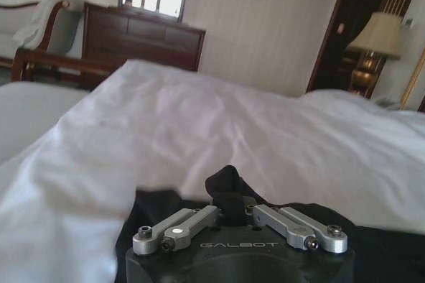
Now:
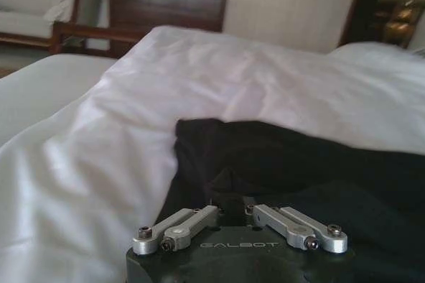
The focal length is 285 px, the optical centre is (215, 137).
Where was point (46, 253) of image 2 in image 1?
out of view
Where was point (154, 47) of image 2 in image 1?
[122, 87]
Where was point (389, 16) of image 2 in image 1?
[355, 63]
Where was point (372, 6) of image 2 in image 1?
[340, 52]
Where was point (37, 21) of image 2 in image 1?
[5, 41]
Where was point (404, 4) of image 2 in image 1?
[368, 55]
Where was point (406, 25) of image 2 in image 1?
[370, 75]
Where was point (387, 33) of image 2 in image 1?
[353, 79]
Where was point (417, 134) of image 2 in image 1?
[382, 204]
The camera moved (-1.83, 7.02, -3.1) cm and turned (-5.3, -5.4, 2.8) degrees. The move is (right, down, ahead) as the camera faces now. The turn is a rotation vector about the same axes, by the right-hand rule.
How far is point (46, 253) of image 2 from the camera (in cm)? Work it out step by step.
Same point in image 1: out of view, so can't triangulate
Depth by eye ≈ 18.2 cm
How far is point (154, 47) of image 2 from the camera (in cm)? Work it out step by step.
Same point in image 1: (122, 87)
Lens distortion: small
Without the rotation = (122, 87) rotated by (5.3, 5.4, -2.8) degrees = (146, 65)
Parallax in y = 65 − 47 = 18 px
Pixels from centre = 65 − 137 = -72 px
Depth = (focal length × move down − pixels from centre × move ahead) ÷ parallax = (285 × 7.02 − (-72) × (-3.1)) ÷ 18 = (2000.7 − 223.2) ÷ 18 = 1777.5 ÷ 18 = 98.8 cm
